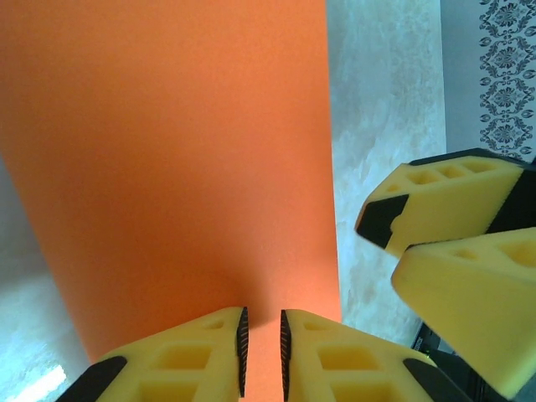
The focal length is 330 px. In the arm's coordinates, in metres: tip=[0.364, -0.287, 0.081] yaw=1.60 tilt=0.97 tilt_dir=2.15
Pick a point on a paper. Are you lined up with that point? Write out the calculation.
Paper: at (168, 167)
Where the gripper would land, going straight down: (249, 319)
Gap right in the image ≈ -0.026 m
Gap up in the image ≈ 0.043 m
Image right, in the arm's axes = (cos(yaw), sin(yaw)) = (cos(1.60), sin(1.60)) = (-0.029, 1.000)
Image up, in the arm's axes = (-sin(yaw), cos(yaw)) = (-1.000, -0.029)
Move = gap right * image right + gap up * image up = -0.026 * (-0.029, 1.000) + 0.043 * (-1.000, -0.029) = (-0.042, -0.027) m
Target = tip + move = (0.364, -0.287) + (-0.042, -0.027) = (0.322, -0.314) m
Distance to move = sqrt((-0.042)^2 + (-0.027)^2) = 0.050 m
Lined up (within 0.02 m)? 0.050 >= 0.02, so no
